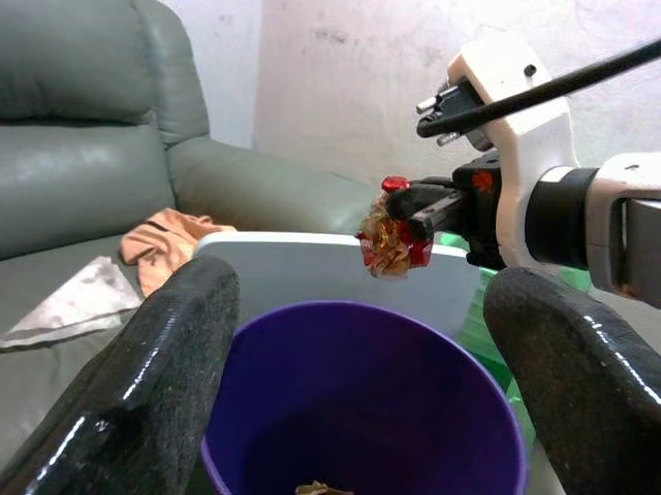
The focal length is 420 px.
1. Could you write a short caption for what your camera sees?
A second robot arm holds a crumpled, shiny wrapper near a purple container, with a sofa behind.
2. What distance separates pixel (628, 22) from the camera?
82.9 cm
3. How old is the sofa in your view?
Can't tell from the photo.
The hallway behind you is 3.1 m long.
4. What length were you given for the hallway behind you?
3.1 m
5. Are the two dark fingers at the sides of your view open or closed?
They are open, with a wide gap between them.
